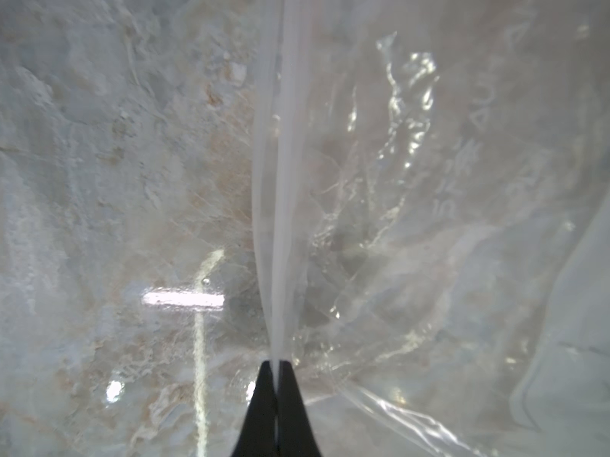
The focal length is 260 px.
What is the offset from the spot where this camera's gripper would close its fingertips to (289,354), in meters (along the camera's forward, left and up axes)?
(0.022, -0.001, -0.003)

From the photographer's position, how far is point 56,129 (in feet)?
0.292

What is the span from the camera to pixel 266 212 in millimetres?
103

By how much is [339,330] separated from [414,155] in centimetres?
7.5

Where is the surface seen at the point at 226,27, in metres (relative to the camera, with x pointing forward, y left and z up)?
(0.089, 0.028, 0.067)

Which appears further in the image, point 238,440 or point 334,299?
point 334,299

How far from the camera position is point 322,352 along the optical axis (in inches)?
4.65

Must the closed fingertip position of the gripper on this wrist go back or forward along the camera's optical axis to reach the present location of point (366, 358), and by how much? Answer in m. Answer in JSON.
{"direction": "forward", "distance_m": 0.025}

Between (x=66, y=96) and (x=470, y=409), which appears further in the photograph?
(x=470, y=409)

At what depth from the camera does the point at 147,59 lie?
0.288ft

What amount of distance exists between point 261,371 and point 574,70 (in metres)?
0.149

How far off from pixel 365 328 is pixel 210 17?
5.09 inches

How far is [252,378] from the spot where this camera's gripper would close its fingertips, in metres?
0.033

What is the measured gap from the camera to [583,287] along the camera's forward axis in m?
0.119

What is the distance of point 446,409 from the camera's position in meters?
0.128

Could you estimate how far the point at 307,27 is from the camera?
9.1cm

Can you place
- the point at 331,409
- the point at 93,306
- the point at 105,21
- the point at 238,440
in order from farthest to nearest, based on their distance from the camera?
the point at 331,409 → the point at 93,306 → the point at 105,21 → the point at 238,440

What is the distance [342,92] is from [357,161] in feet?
0.079

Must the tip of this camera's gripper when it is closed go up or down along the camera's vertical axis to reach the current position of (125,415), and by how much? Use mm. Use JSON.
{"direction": "down", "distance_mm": 36}

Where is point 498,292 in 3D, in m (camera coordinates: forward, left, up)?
(0.116, -0.081, -0.025)

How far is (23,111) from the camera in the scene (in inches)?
3.41

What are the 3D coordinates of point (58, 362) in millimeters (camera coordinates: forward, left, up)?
(109, 116, -59)

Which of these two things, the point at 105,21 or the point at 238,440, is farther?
the point at 105,21

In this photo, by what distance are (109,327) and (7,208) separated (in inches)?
2.42

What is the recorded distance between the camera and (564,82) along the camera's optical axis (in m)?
0.103

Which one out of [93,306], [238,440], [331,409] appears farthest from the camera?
[331,409]

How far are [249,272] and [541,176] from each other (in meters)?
0.120
